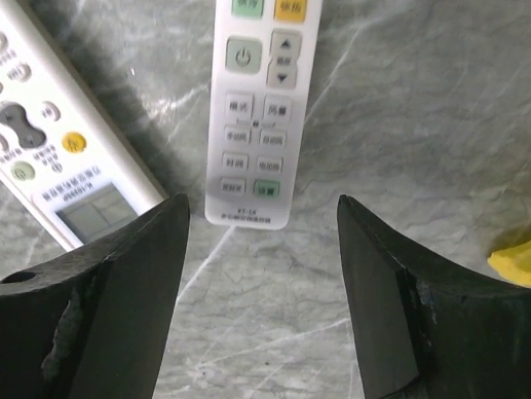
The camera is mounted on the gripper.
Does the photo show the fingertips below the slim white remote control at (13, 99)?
Yes.
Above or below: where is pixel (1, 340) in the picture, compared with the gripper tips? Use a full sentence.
In the picture, pixel (1, 340) is below the gripper tips.
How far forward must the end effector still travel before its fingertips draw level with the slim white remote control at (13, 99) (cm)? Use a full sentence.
The forward distance from the fingertips along the gripper's pointing direction to the slim white remote control at (13, 99) is 2 centimeters.
